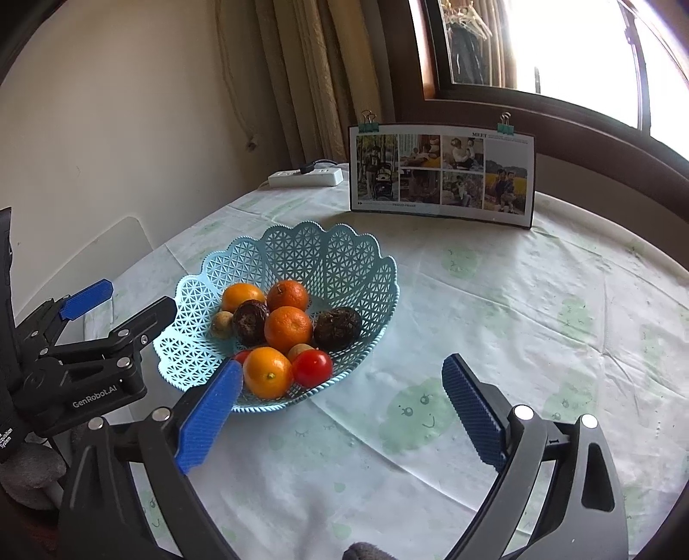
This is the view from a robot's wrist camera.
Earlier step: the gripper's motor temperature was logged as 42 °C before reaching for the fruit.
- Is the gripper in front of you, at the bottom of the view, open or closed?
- Open
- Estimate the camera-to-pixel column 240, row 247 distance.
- 288 millimetres.
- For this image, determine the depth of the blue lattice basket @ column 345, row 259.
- 272 millimetres.
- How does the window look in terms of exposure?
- Overexposed and very bright
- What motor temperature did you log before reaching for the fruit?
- The motor temperature I logged was 42 °C.
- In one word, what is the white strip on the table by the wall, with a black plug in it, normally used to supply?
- Electricity
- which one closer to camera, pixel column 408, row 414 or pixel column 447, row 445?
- Pixel column 447, row 445.
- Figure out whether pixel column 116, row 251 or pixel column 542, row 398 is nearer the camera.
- Pixel column 542, row 398.
